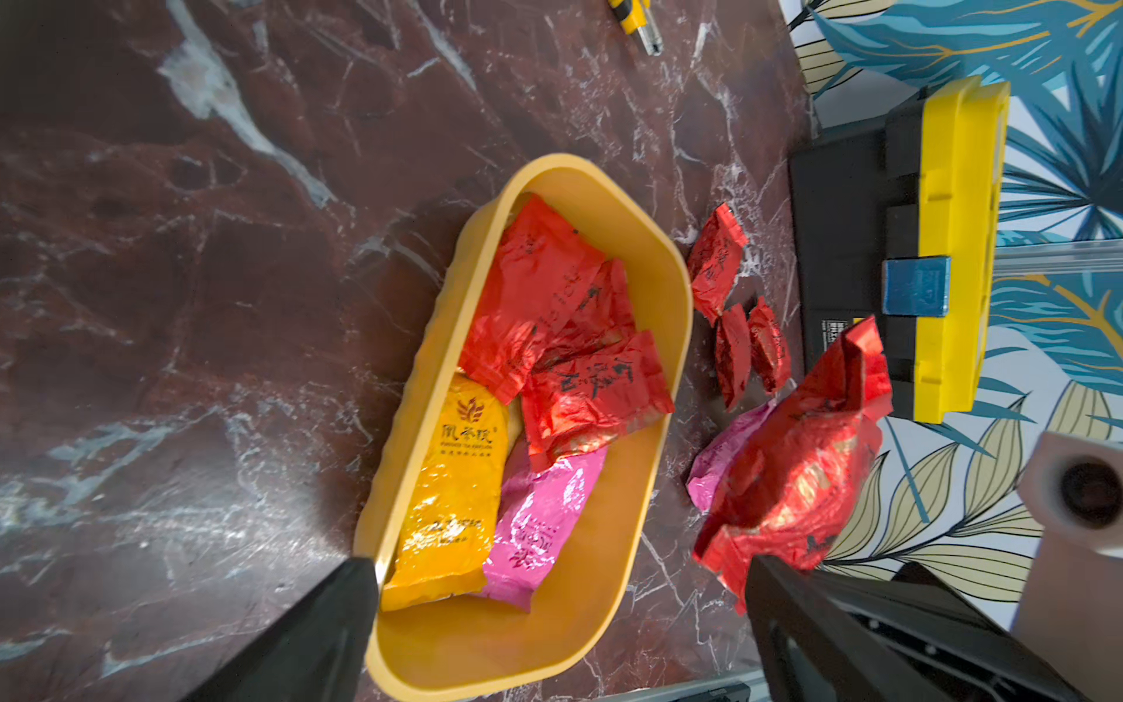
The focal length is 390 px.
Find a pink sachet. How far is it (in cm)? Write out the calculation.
Pixel: (708, 461)
Endpoints: (692, 500), (749, 410)
Span in pixels = sqrt((749 - 692)**2 + (500 - 410)**2) = 107 px
True span ~ 11.2 cm
Depth = focal length * true span / span in pixels = 390 * 11.2 / 107 = 40.8 cm
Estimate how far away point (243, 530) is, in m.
0.17
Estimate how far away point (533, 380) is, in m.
0.23
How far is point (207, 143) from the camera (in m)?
0.16
